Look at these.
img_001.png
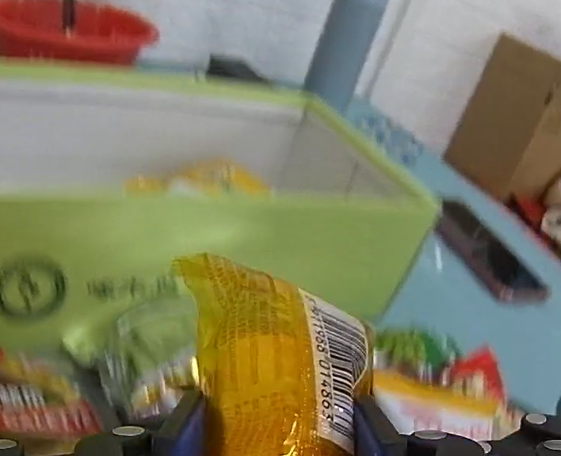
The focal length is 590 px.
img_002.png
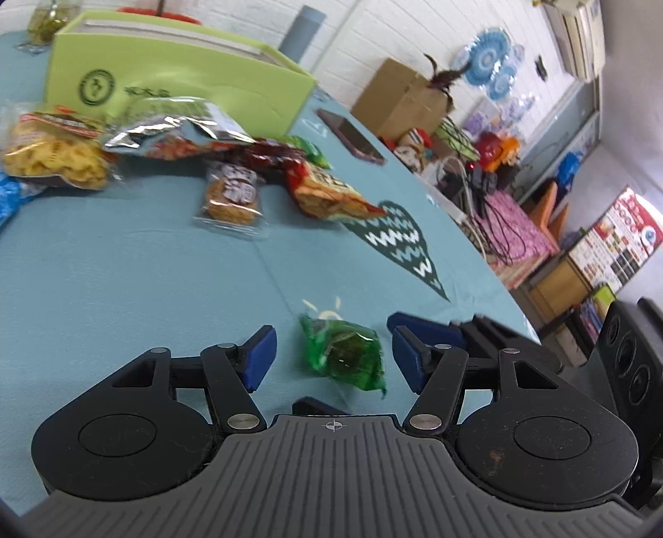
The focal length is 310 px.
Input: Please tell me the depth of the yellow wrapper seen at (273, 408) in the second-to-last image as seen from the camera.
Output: about 13.5 centimetres
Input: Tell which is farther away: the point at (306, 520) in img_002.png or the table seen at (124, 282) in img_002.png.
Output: the table seen at (124, 282) in img_002.png
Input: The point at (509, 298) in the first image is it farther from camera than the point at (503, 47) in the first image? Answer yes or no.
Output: no
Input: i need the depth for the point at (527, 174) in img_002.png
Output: about 230.5 centimetres
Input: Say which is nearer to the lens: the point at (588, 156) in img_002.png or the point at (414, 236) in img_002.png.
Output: the point at (414, 236) in img_002.png
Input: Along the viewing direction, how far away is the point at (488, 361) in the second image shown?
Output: about 9.3 centimetres
